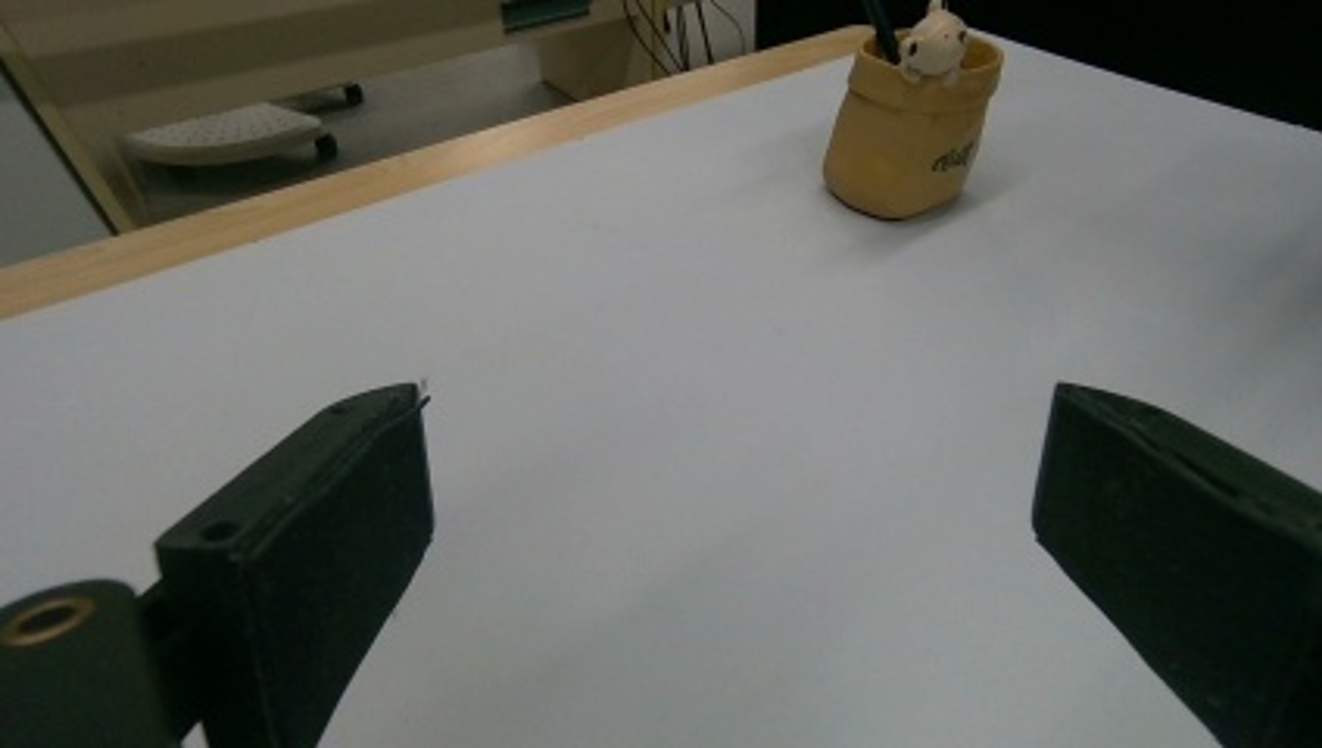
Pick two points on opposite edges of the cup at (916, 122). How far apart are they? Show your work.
Real size ≈ 7.1 cm
Edge pixels: (844, 102), (976, 140)
Apparent size = sqrt((976 - 844)^2 + (140 - 102)^2) = 137 px
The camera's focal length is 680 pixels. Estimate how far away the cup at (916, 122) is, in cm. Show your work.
Distance = focal length * real size / apparent size = 680 * 7.1 / 137 = 35.2 cm
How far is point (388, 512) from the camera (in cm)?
8.4
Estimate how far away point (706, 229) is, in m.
0.364
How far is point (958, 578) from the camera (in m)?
0.214
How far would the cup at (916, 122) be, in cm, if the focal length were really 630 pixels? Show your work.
Distance = focal length * real size / apparent size = 630 * 7.1 / 137 = 32.6 cm
